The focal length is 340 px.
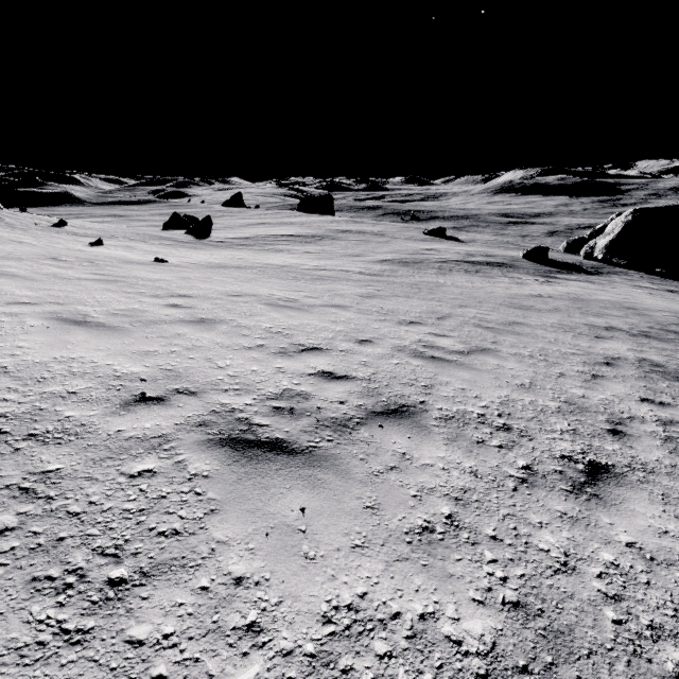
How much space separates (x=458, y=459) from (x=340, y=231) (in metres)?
42.9

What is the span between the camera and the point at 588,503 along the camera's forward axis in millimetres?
3180

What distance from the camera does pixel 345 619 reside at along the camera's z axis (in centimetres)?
187

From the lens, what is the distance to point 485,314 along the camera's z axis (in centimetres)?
1144

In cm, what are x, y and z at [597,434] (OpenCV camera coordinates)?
(345, 127, 453)

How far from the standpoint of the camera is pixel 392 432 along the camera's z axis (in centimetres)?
378

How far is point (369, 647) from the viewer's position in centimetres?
176

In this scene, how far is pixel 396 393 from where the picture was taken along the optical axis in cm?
476

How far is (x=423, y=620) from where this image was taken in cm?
195

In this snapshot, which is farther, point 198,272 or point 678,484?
point 198,272

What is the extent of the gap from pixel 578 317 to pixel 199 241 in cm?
2864

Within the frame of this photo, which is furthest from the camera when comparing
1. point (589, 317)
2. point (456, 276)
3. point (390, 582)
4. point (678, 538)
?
point (456, 276)

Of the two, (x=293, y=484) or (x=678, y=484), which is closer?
(x=293, y=484)

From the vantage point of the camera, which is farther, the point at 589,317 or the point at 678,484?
the point at 589,317

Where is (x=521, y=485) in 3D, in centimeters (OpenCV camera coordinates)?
(175, 140, 326)

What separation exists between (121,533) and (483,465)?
3131mm

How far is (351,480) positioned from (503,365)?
4.99m

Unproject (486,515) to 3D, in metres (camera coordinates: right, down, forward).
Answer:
(1.22, 1.46, 2.83)

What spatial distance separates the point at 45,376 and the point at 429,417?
4314 mm

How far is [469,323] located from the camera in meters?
9.99

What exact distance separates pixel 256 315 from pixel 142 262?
9306 millimetres

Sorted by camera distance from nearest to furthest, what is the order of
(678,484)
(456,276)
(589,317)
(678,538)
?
1. (678,538)
2. (678,484)
3. (589,317)
4. (456,276)

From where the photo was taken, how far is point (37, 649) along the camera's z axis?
4.97ft
